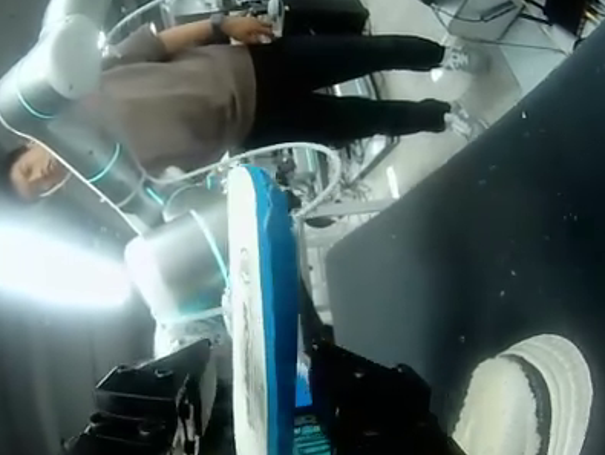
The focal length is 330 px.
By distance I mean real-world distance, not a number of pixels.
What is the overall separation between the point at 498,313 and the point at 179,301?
0.310 meters

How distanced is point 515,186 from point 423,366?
0.248 metres

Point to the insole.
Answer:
(259, 310)

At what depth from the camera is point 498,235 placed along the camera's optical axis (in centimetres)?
20.7

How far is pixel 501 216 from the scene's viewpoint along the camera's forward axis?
7.93 inches

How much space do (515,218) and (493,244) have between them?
3.3 cm

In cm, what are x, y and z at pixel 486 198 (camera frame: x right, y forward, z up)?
(14.0, 21.6, 2.0)

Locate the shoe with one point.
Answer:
(518,402)

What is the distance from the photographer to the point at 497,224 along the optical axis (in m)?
0.208

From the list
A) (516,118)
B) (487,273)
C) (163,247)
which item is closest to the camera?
(516,118)

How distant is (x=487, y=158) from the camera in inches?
8.09

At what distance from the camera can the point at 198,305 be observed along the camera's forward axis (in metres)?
0.339

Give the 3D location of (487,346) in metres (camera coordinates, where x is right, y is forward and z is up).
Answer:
(0.157, 0.224, -0.097)

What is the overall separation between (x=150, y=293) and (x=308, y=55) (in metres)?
0.878

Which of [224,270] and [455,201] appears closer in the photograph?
[455,201]

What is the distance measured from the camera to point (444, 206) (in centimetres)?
27.9

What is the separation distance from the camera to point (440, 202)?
28.5cm

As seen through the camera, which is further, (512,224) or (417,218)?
(417,218)

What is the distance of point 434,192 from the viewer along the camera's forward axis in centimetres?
29.4
